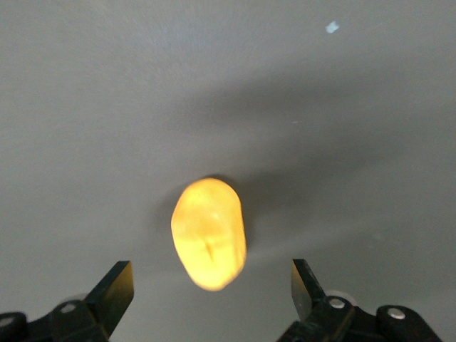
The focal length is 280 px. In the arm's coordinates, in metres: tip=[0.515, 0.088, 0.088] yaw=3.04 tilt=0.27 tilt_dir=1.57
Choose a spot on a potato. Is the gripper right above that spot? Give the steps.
Potato: pixel (209, 233)
Going straight down, the gripper lands at: (214, 235)
Offset right in the image ~ -0.004 m
Offset up in the image ~ 0.002 m
Image right, in the arm's axes = (cos(yaw), sin(yaw)) = (cos(3.04), sin(3.04)) = (-0.995, 0.101)
Image up, in the arm's axes = (-sin(yaw), cos(yaw)) = (-0.101, -0.995)
Move = offset right * image right + offset up * image up = -0.004 * (-0.995, 0.101) + 0.002 * (-0.101, -0.995) = (0.004, -0.002) m
New position = tip + move = (0.515, 0.088) + (0.004, -0.002) = (0.519, 0.086) m
Length of the move = sqrt(0.004**2 + (-0.002)**2) = 0.004 m
Lined up (within 0.02 m)? 0.004 < 0.02, so yes
